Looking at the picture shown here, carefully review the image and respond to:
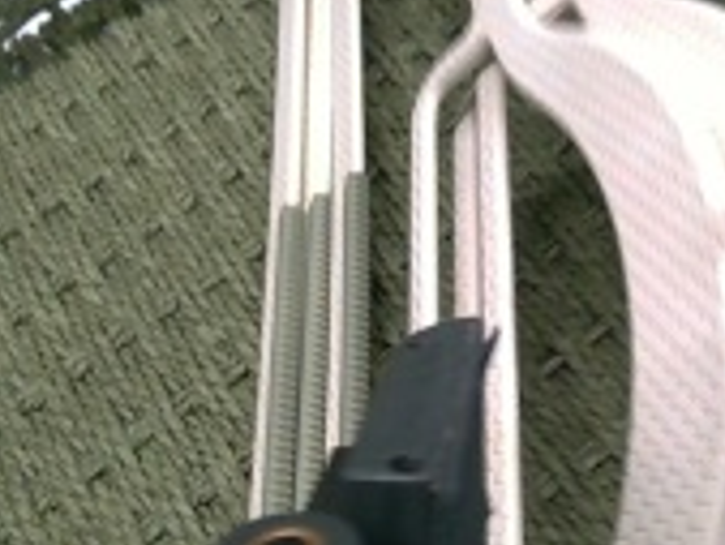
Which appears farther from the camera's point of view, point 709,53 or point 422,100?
point 422,100

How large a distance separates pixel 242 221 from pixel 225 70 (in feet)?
0.172

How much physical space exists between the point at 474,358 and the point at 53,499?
0.162 m

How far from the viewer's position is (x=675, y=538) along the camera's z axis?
96 millimetres

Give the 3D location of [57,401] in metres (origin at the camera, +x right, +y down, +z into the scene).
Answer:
(-0.073, 0.032, 0.241)

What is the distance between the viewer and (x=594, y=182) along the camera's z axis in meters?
0.229

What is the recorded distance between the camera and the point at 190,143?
0.270 m

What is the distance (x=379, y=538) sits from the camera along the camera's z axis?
7.5 centimetres

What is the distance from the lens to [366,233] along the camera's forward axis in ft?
0.785

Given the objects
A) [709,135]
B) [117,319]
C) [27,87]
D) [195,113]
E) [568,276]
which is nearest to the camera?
[709,135]

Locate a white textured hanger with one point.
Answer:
(671,152)

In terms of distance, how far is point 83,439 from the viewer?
0.767 ft

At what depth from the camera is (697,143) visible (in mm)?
105

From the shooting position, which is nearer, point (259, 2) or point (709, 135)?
point (709, 135)

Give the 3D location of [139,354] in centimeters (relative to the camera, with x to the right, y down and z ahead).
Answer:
(-5.3, 2.1, 24.2)

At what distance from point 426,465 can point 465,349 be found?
0.024m

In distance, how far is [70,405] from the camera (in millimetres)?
240
